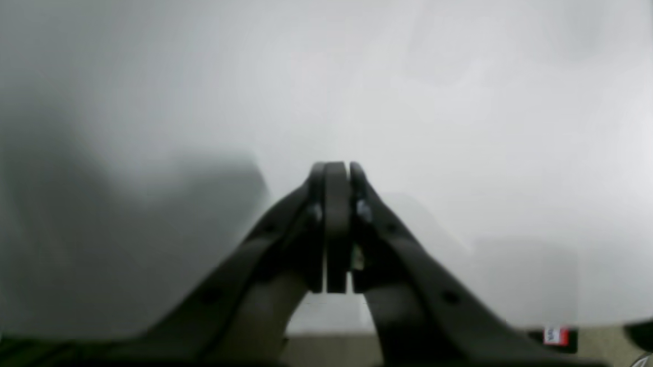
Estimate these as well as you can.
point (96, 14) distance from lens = 18.9 cm
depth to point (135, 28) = 18.5 cm
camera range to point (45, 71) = 20.2 cm
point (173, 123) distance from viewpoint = 19.2 cm
